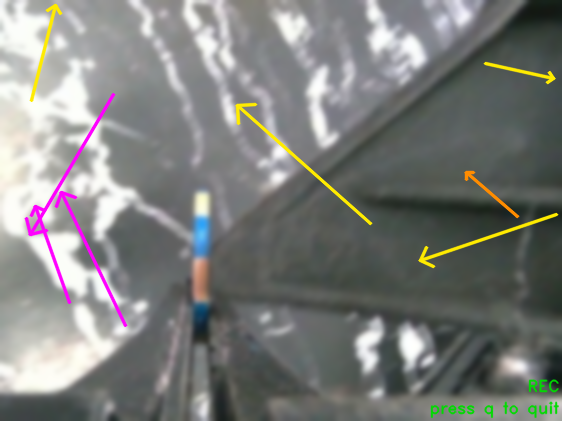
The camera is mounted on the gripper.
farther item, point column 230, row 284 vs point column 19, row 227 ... Point column 19, row 227
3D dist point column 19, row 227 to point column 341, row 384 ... 7.8 inches
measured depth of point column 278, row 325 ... 11.4 inches
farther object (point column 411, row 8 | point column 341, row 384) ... Point column 411, row 8
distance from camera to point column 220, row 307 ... 4.9 inches
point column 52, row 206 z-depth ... 8.6 inches
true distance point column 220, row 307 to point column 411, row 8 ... 14.6 inches
